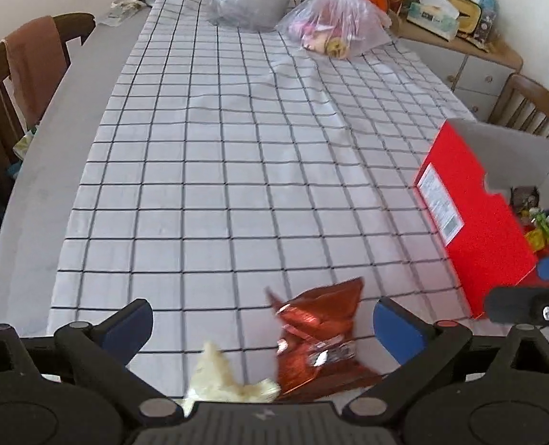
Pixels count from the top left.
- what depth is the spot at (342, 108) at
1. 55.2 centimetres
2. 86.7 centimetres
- 1. 55.2 centimetres
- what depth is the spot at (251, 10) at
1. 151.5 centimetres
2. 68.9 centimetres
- 2. 68.9 centimetres
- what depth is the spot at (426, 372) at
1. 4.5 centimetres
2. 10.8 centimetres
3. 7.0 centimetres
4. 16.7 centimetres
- 3. 7.0 centimetres
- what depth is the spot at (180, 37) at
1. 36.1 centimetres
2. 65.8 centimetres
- 2. 65.8 centimetres
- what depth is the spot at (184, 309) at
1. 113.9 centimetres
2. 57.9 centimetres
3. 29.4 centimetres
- 3. 29.4 centimetres
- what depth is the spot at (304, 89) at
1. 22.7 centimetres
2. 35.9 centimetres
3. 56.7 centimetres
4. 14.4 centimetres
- 3. 56.7 centimetres
